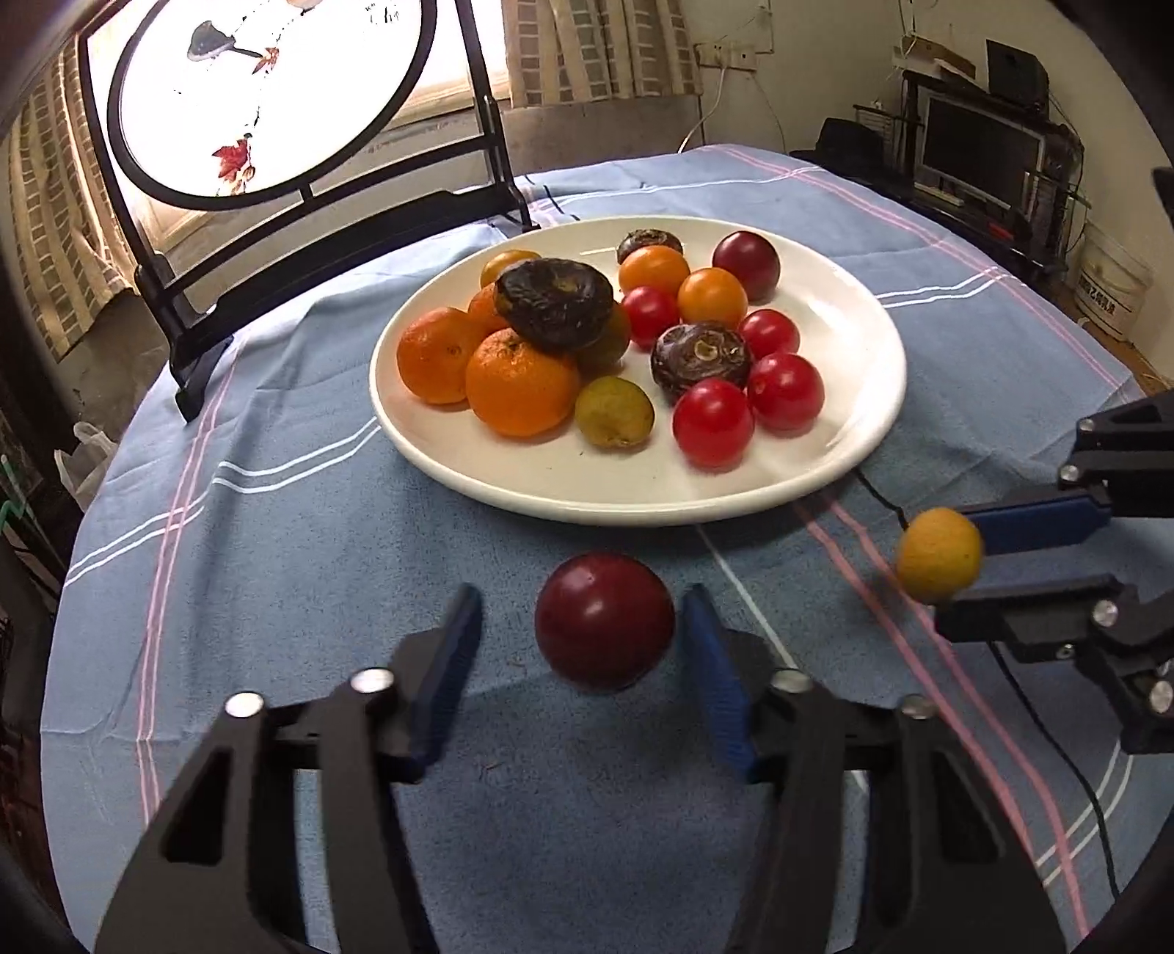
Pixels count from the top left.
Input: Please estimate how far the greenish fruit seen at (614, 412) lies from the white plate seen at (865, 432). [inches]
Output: 3.5 inches.
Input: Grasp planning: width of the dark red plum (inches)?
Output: 1.5 inches.
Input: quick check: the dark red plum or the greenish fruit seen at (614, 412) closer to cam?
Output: The dark red plum.
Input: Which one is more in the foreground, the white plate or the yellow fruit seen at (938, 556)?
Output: The yellow fruit.
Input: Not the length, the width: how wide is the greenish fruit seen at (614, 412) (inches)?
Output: 1.2 inches.
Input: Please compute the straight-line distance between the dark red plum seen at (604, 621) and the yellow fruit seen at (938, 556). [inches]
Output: 3.4 inches.
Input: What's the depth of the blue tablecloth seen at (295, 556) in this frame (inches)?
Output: 6.6 inches.
